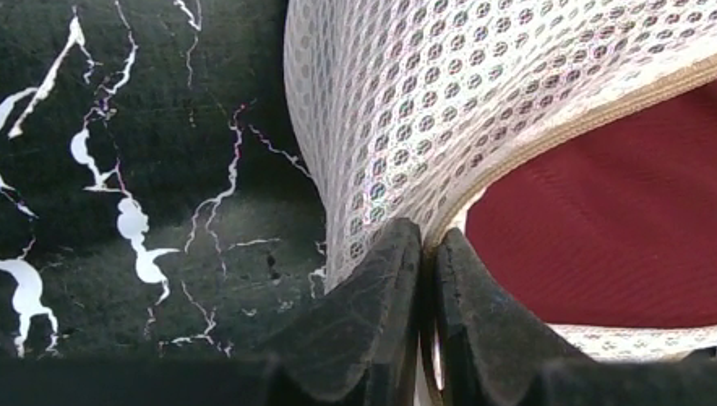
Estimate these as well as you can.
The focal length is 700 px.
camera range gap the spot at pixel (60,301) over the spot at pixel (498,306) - 12.3 cm
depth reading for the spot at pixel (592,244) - 17.5 cm
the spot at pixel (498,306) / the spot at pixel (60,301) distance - 16.3 cm
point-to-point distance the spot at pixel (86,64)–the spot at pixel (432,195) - 11.6 cm
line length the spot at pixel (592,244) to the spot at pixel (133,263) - 13.6 cm
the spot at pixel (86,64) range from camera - 20.1 cm
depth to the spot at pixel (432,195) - 13.7 cm
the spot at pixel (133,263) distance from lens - 22.3 cm
